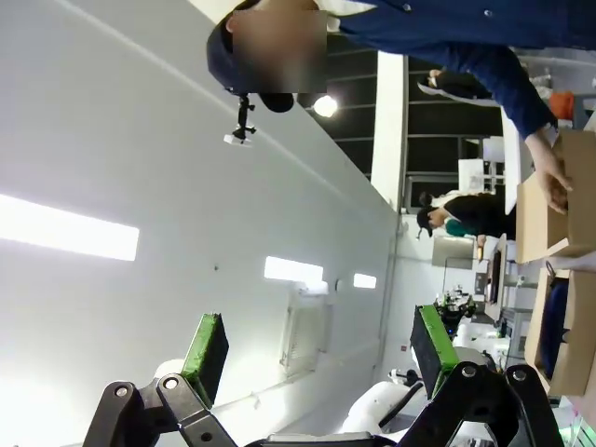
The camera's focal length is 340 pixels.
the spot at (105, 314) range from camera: 152.2 centimetres
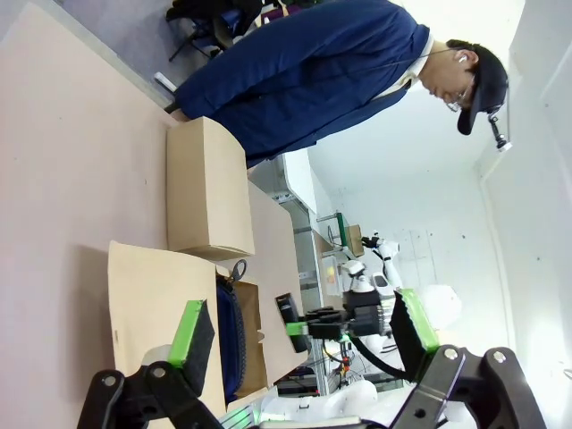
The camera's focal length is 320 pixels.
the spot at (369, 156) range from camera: 349.1 centimetres
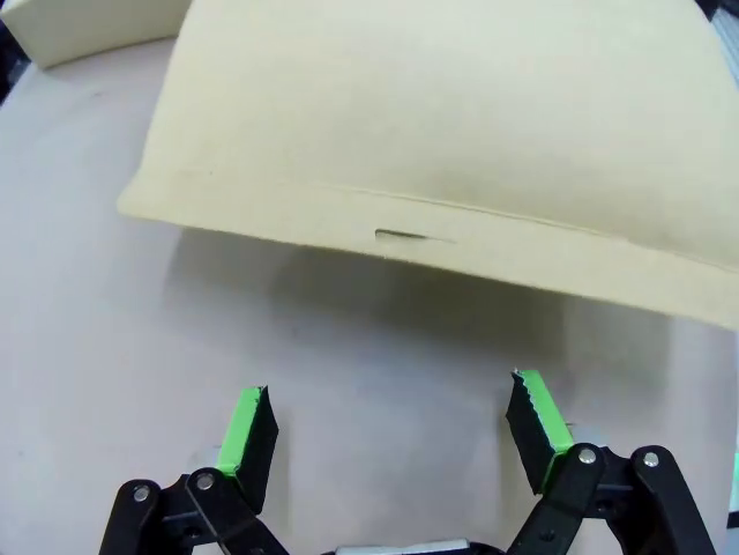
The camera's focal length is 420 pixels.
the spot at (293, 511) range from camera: 15.1 centimetres
